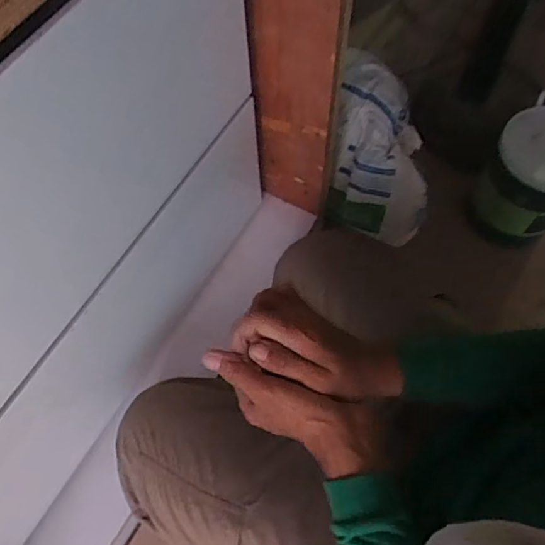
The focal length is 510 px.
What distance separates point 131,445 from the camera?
655mm

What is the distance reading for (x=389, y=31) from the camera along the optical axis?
139.1 cm

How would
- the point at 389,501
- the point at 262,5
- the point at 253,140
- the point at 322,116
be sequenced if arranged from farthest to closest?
the point at 253,140 → the point at 322,116 → the point at 262,5 → the point at 389,501

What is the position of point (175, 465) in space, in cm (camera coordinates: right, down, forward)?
(-11.7, 23.1, 60.6)

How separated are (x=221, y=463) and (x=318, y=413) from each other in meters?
0.198

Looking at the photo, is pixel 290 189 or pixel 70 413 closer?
pixel 70 413

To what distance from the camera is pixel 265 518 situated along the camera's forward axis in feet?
1.767

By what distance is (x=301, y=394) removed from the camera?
0.453m

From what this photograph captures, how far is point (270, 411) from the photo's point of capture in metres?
0.455

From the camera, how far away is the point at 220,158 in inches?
32.44

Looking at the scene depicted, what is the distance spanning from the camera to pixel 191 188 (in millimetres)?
872

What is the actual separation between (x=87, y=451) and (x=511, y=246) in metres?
0.868

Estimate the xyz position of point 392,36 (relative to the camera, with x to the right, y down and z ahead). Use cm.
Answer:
(33.6, -66.1, 141.7)

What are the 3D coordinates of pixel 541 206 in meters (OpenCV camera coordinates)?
(0.468, -0.114, 0.878)

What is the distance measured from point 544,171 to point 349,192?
1.055 feet

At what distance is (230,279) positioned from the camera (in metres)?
0.915

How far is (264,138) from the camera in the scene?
33.26 inches

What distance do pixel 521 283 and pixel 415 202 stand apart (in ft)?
0.873

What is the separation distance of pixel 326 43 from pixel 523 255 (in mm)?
643

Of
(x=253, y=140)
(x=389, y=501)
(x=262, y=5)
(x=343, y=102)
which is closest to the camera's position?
(x=389, y=501)

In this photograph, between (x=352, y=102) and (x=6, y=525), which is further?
(x=352, y=102)

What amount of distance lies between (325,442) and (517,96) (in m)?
0.901

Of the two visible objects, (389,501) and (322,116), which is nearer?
(389,501)
